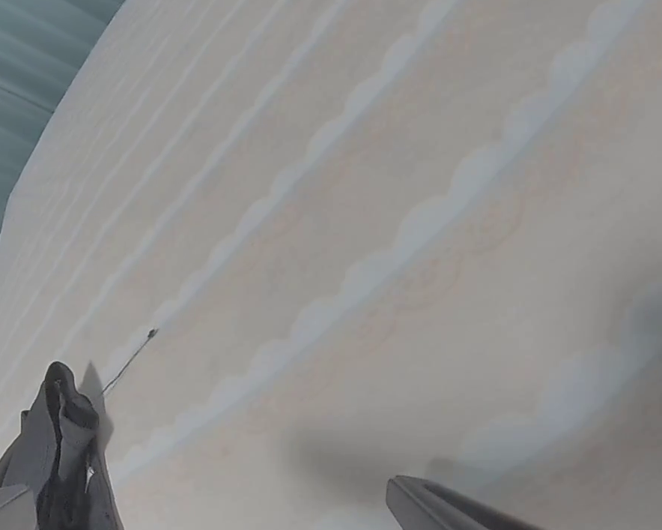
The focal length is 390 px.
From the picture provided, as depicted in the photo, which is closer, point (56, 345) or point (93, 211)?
point (56, 345)

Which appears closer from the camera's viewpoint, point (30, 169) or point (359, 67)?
point (359, 67)

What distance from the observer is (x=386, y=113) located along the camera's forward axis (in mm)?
180

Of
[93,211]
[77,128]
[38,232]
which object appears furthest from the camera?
[77,128]

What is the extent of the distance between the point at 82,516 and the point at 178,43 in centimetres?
47.5

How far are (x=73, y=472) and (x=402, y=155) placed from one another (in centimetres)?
26.5

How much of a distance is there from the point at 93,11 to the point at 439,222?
5.262 feet

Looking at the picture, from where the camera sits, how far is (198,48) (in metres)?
0.35

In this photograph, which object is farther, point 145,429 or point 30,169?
point 30,169

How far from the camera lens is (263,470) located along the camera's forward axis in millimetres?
145

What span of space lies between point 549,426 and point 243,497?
117 mm

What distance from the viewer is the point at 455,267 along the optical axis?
13.8cm

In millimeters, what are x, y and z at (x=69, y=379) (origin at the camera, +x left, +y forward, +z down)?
(183, 227, 83)

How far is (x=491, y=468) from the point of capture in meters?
0.11

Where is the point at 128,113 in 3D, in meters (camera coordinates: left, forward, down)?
(0.237, 0.419, -0.193)

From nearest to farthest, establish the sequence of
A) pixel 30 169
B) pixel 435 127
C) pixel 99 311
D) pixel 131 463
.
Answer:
pixel 435 127 < pixel 131 463 < pixel 99 311 < pixel 30 169

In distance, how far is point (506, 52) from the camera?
154 millimetres

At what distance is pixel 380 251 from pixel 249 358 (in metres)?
0.07

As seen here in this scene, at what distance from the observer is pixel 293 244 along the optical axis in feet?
0.60

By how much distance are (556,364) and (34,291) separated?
1.844ft

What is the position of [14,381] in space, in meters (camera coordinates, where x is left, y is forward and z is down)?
(0.393, 0.370, 0.149)

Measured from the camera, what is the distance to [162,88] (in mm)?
374

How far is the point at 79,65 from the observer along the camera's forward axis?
3.964 feet
